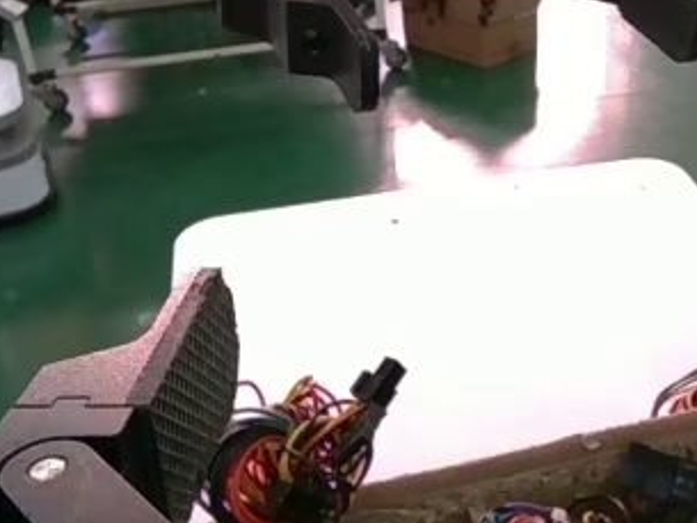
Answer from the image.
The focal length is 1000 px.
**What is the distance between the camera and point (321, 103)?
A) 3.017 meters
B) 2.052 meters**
A)

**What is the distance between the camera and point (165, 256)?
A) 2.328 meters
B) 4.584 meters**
A)

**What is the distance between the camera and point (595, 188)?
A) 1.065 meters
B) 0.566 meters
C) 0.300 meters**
A)

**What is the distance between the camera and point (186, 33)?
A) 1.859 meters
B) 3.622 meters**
B)

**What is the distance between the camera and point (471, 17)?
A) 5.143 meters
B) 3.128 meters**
B)

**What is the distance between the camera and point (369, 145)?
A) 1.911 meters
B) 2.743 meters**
B)

